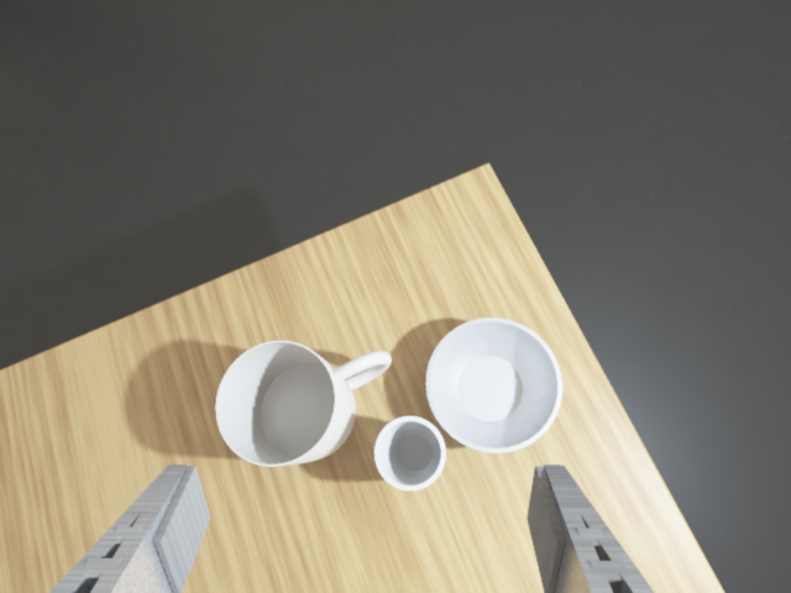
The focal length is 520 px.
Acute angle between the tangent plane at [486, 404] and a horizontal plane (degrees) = 0
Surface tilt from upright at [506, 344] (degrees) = 38
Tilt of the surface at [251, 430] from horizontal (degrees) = 88
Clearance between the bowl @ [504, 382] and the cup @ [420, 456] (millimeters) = 5
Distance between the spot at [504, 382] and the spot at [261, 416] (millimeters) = 202
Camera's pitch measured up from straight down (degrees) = 18
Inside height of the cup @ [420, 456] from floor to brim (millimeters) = 64
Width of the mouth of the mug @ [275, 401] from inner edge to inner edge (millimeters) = 81
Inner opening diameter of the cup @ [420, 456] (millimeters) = 42
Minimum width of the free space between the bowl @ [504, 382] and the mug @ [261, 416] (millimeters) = 28
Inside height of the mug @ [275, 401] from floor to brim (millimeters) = 81
